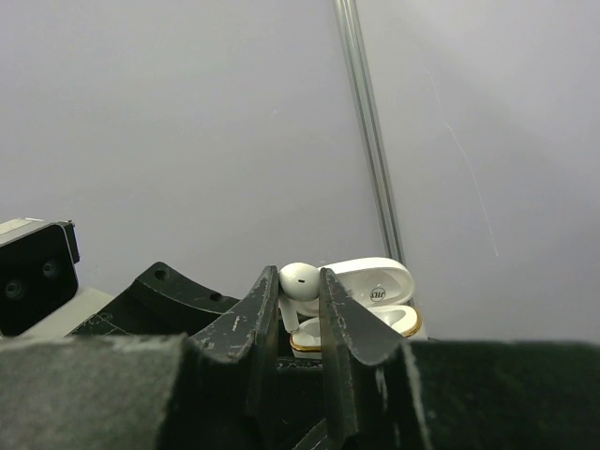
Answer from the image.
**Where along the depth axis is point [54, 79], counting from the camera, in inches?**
Approx. 19.2 in

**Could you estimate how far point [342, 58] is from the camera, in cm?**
Approx. 75.5 cm

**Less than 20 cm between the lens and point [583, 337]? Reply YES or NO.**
NO

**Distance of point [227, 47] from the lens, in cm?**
Approx. 61.8 cm

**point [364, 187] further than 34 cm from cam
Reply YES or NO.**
YES

